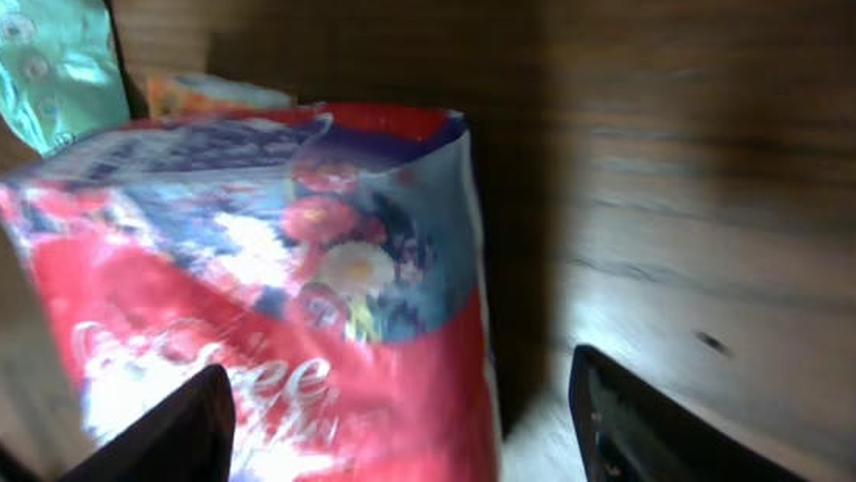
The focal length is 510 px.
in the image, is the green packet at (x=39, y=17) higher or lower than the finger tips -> Higher.
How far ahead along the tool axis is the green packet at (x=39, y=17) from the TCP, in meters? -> About 0.144 m.
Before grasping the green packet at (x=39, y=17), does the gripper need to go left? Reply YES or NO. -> YES.
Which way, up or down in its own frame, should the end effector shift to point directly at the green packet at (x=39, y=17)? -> Up.
